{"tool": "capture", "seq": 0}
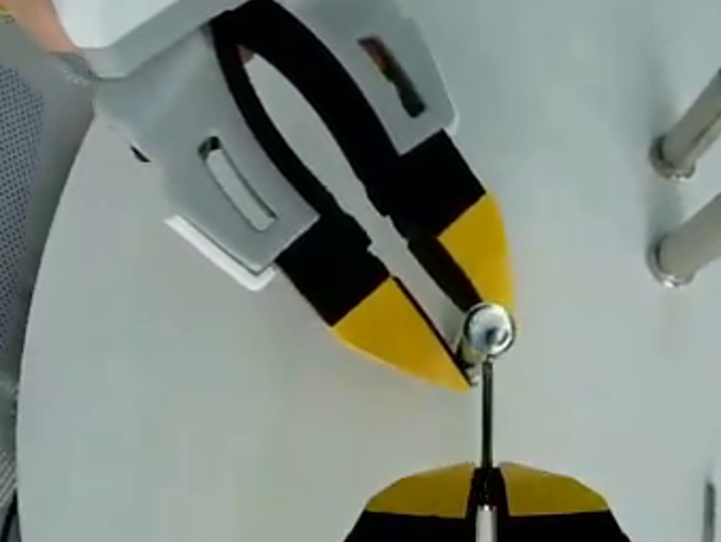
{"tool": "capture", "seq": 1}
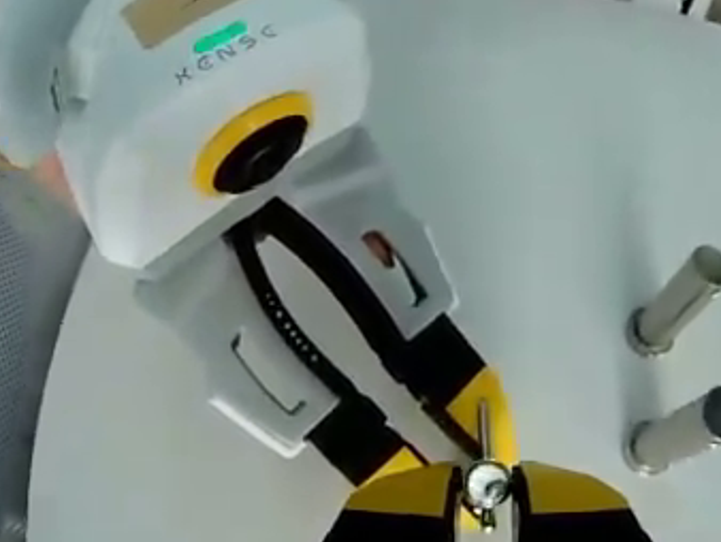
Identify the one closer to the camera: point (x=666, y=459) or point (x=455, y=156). Point (x=666, y=459)
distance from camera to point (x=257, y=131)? 7.4 cm
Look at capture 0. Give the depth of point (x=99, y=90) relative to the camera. 8.9 cm
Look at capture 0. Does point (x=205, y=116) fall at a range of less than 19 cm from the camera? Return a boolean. True
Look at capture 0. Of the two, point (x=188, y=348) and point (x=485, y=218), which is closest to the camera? Point (x=485, y=218)
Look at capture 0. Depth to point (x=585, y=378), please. 15.5 cm
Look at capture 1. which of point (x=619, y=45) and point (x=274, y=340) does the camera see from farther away Point (x=619, y=45)
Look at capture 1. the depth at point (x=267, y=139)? 7.8 cm
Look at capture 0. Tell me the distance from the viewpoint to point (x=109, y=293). 19.2 cm
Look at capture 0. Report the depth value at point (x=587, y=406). 15.1 cm
